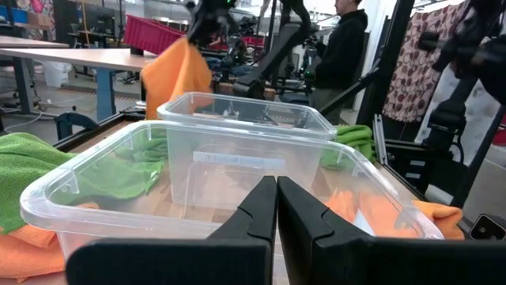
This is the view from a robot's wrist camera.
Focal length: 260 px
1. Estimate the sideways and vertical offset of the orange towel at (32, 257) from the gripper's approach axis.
22.8 centimetres to the left; 13.3 centimetres down
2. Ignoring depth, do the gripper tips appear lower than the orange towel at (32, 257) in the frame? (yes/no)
no
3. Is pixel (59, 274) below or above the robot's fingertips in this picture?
below
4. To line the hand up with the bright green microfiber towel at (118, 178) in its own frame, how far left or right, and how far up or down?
14.1 centimetres to the left; 5.8 centimetres down
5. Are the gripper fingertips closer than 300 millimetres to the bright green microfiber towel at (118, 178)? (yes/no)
yes
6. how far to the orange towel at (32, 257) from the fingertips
28.2 centimetres
